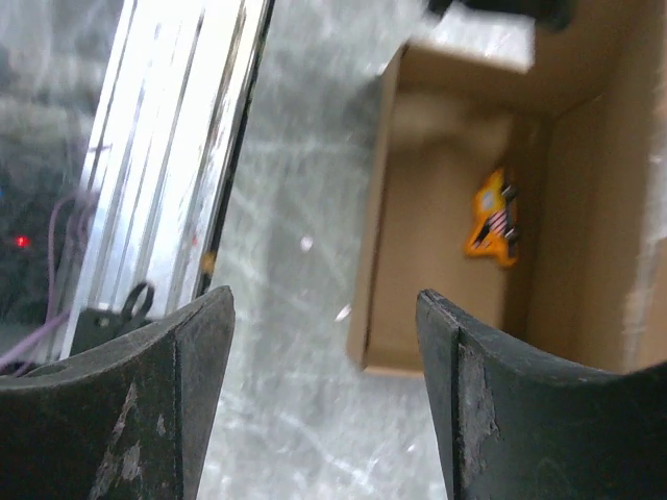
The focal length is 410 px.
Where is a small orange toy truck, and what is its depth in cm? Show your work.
Position in the image: (494, 236)
Endpoints: (491, 256), (495, 169)
Apparent size = sqrt((495 - 491)^2 + (256 - 169)^2) = 87 px
True size ≈ 8.3 cm
Distance = focal length * true size / apparent size = 410 * 8.3 / 87 = 39.1 cm
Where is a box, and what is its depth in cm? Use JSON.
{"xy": [573, 124], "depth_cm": 36.5}
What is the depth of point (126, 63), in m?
0.331
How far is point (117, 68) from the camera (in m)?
0.329
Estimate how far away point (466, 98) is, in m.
0.385
